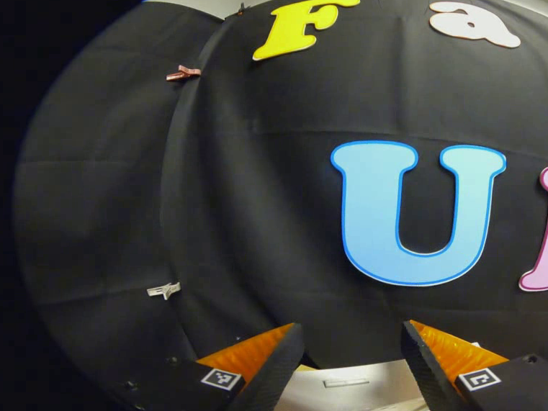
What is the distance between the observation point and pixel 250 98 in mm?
514

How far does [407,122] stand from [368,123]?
7.4 cm

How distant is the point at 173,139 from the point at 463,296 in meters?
0.802

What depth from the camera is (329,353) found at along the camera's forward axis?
0.419 metres

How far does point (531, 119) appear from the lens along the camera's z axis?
0.619 ft

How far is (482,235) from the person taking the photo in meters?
0.273

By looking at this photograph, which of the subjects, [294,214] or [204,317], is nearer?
[294,214]

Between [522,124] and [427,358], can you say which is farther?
[522,124]

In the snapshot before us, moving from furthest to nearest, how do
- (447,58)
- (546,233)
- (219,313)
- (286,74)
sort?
(219,313), (286,74), (447,58), (546,233)

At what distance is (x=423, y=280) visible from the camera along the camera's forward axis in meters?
0.327

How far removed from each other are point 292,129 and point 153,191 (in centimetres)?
41.0

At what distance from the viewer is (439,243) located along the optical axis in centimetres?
32.0

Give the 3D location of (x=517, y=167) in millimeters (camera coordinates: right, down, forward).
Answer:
(408, -91, 226)

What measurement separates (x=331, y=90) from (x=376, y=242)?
361 millimetres

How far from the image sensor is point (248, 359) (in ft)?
0.313

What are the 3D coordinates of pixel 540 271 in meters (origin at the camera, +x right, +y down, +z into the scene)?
(0.474, 0.139, 0.186)

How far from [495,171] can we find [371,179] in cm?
23.5

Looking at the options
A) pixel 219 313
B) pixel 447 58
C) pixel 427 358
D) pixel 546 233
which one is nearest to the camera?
pixel 427 358

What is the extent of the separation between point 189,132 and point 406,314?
715 millimetres

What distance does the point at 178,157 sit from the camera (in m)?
0.588

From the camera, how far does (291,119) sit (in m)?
0.468

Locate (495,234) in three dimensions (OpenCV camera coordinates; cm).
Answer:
(37.5, 5.3, 25.8)

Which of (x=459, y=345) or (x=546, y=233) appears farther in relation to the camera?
(x=546, y=233)
